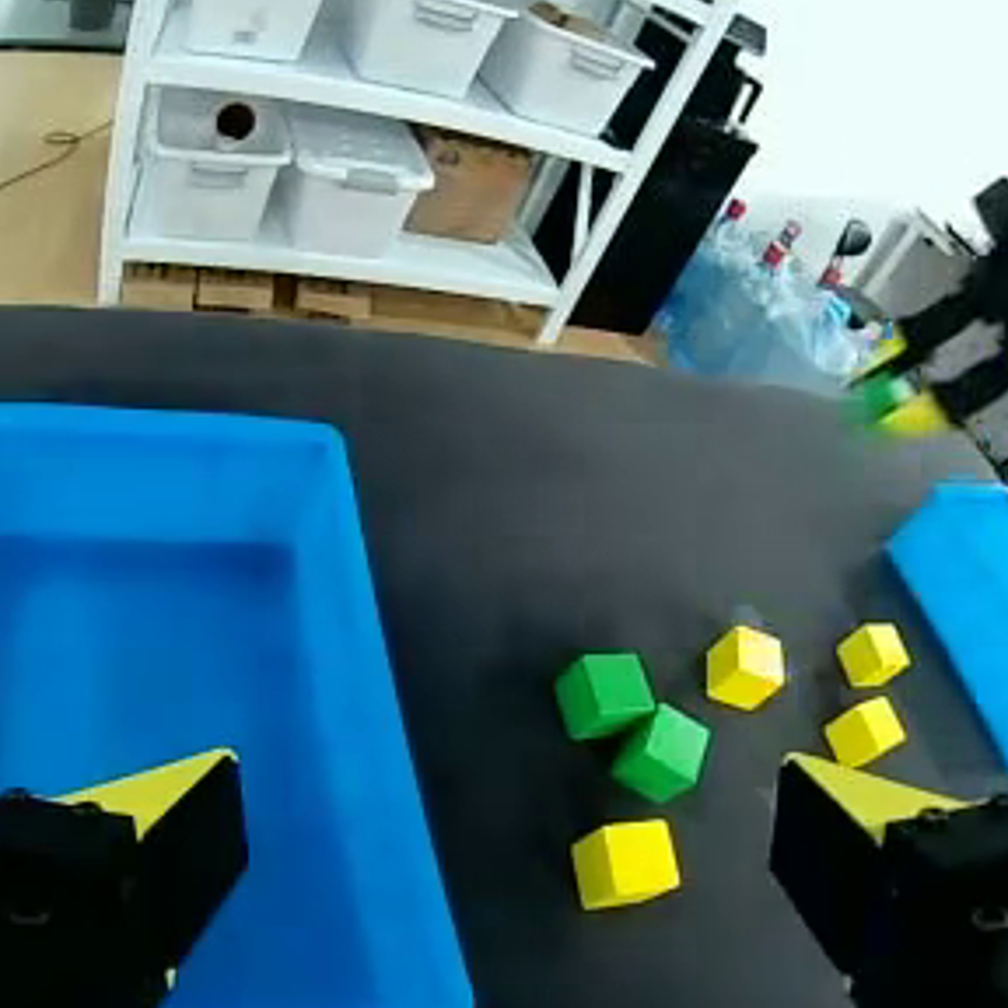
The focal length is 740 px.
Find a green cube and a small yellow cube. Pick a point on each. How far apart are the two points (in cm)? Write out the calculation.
Green cube: at (600, 691), depth ~ 31.2 cm
Small yellow cube: at (866, 733), depth ~ 35.9 cm
Gap in the image plane ~ 16.5 cm
Depth gap = 35.9 - 31.2 = 4.7 cm
Total distance = sqrt(gap in the image plane**2 + depth gap**2) = sqrt(16.5**2 + 4.7**2) = 17.2 cm
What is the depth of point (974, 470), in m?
0.77
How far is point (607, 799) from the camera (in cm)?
30.7
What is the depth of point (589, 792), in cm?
30.6
